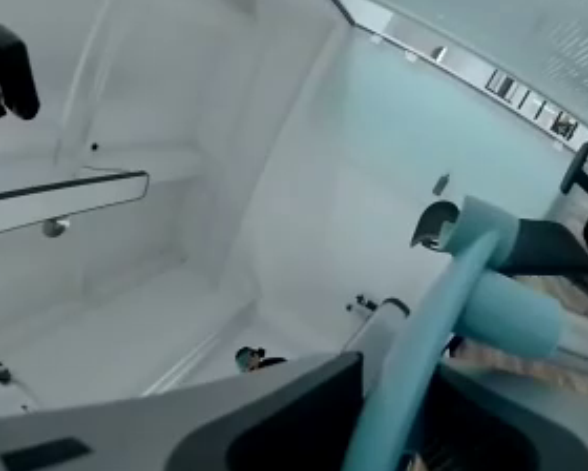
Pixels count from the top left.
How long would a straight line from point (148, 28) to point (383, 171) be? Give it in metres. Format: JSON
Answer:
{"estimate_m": 2.218}
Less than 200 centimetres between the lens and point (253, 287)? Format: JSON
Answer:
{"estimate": false}
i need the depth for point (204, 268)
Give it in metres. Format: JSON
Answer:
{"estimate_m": 3.765}
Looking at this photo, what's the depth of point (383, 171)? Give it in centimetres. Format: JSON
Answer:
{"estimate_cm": 253.9}
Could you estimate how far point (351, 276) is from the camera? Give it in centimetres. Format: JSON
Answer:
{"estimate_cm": 293.2}
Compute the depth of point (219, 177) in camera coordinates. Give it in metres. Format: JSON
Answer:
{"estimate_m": 3.366}
